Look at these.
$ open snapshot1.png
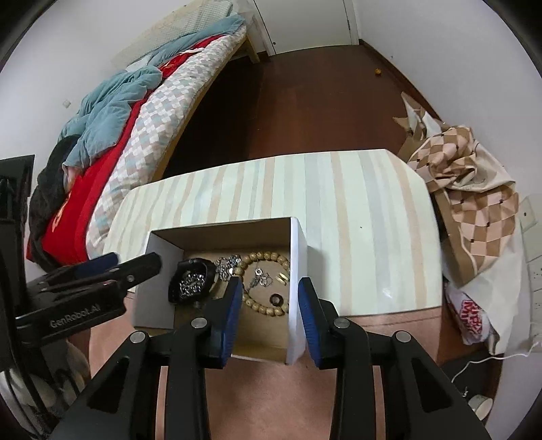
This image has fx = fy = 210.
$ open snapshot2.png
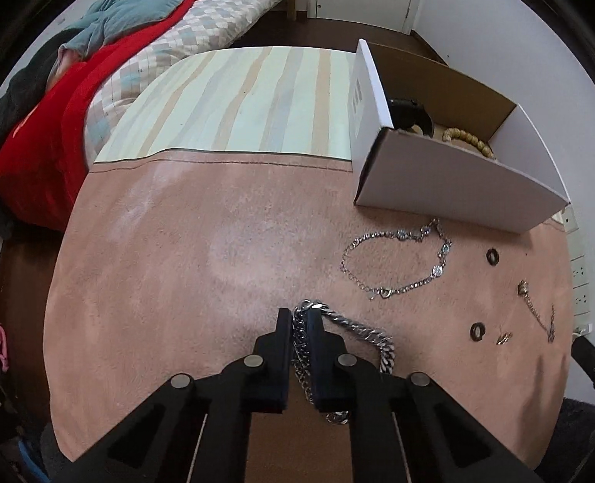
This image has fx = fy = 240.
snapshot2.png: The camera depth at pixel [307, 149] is 167mm.
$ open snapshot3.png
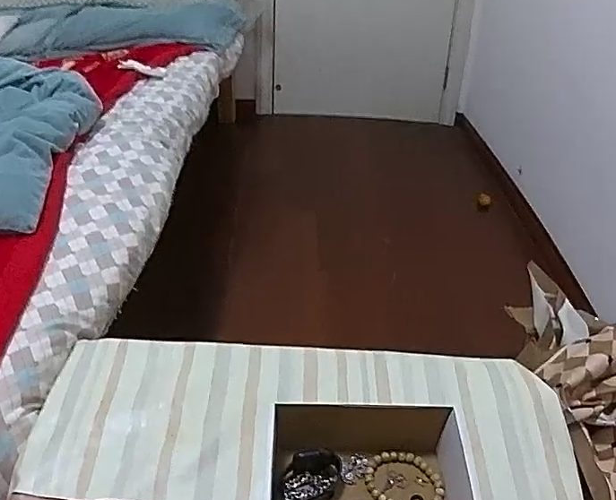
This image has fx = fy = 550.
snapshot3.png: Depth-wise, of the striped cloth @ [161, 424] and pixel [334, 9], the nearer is the striped cloth @ [161, 424].
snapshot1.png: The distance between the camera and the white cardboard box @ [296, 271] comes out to 152mm.
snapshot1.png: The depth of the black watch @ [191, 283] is 237mm.
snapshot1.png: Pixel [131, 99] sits 521mm from the camera.
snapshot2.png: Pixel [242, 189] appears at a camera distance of 154mm.
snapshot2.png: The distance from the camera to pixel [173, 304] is 125mm.
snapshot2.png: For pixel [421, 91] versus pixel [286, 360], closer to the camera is pixel [286, 360].
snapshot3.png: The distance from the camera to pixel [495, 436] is 537mm.
